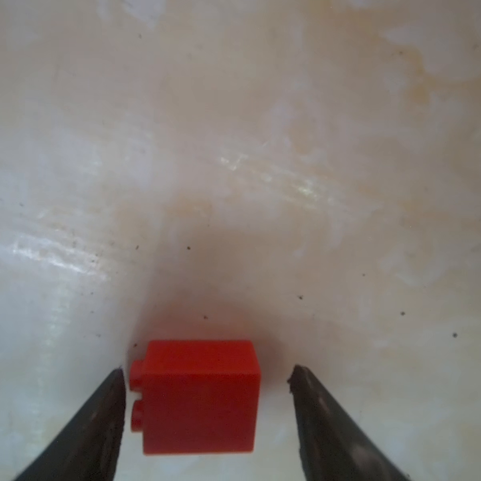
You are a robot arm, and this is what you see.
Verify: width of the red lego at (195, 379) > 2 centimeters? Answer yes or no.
yes
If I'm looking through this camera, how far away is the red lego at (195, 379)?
approximately 87 millimeters
